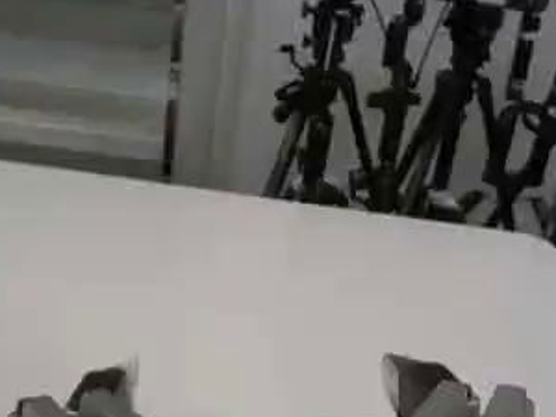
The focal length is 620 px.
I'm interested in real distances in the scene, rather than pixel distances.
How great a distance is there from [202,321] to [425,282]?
0.199 metres

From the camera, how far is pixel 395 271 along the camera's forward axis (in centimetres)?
50.7

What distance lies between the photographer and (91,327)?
361 mm

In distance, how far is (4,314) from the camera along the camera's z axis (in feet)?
1.184

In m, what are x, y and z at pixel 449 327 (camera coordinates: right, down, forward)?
(0.119, 0.083, 0.428)

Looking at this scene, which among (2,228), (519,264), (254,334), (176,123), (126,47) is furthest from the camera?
(126,47)

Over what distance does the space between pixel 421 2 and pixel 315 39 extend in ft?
0.661

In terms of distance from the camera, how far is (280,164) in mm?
1202

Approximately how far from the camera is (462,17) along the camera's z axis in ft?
3.922

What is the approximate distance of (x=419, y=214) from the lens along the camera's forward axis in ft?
4.120

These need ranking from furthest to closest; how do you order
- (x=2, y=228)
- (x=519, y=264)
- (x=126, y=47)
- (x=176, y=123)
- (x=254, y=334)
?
(x=126, y=47) → (x=176, y=123) → (x=519, y=264) → (x=2, y=228) → (x=254, y=334)

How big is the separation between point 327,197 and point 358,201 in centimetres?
11.2

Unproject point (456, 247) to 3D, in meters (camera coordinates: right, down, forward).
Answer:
(0.167, 0.037, 0.583)

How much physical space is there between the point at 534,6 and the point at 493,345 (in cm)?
100.8

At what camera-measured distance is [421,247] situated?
570 mm

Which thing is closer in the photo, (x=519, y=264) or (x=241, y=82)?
(x=519, y=264)

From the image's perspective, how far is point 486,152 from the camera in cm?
138.0

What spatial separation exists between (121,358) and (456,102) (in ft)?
3.370

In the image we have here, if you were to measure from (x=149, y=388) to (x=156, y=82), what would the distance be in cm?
121.3

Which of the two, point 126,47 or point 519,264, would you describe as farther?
point 126,47

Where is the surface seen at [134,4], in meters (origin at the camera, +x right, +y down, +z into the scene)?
(-0.325, -0.457, 1.397)

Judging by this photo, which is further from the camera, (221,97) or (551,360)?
(221,97)

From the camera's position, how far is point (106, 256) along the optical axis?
45.7 cm
